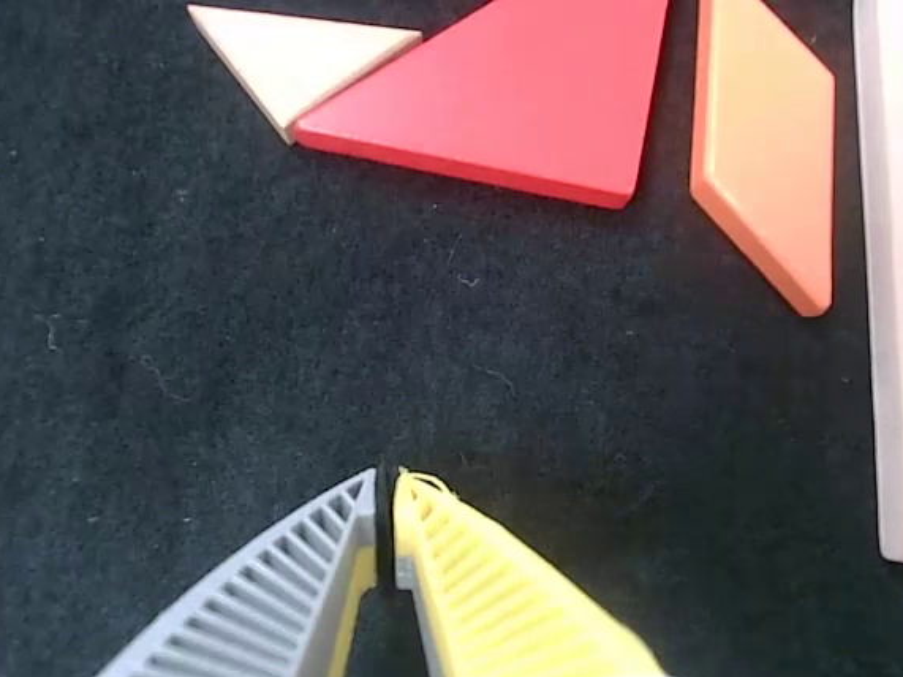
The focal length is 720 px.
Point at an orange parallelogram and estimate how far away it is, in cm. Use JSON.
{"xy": [764, 143], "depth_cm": 14.6}
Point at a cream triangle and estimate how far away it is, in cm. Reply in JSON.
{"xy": [298, 60], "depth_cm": 15.2}
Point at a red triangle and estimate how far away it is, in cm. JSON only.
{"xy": [524, 87], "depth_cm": 15.1}
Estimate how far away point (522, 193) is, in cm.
15.0
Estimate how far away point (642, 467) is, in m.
0.142
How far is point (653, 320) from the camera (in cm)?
14.6
